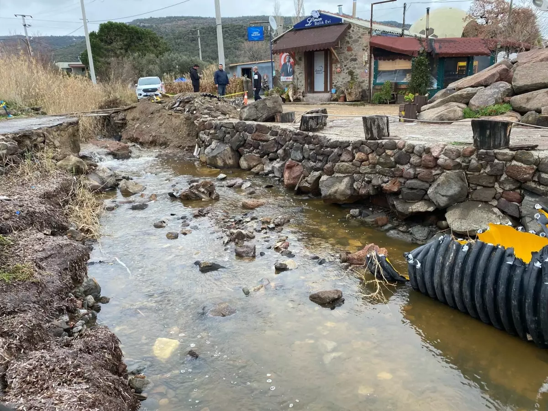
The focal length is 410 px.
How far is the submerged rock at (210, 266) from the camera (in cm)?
526.6
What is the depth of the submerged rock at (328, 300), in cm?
450.8
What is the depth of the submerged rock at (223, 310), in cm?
436.3
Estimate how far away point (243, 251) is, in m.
5.66
